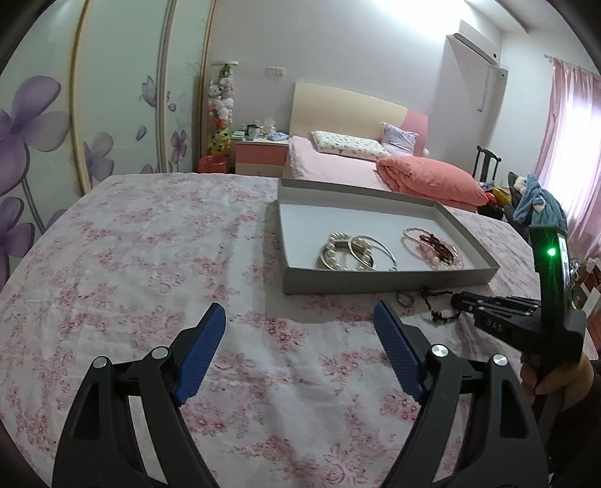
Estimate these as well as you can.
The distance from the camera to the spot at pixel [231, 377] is 145 mm.
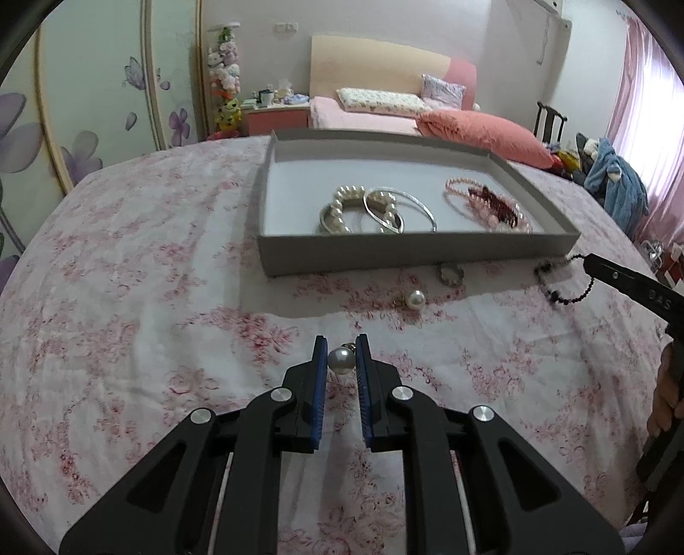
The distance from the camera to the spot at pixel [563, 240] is 201 mm.
